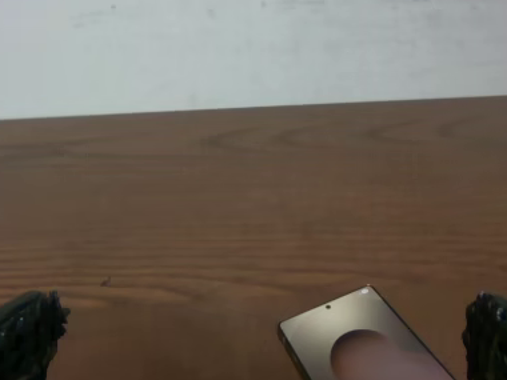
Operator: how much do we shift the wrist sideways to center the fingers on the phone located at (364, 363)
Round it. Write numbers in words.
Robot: six centimetres right
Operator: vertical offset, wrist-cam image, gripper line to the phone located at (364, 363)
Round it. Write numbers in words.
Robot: fifteen centimetres down
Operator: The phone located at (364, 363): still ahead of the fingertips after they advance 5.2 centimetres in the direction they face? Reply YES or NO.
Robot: YES
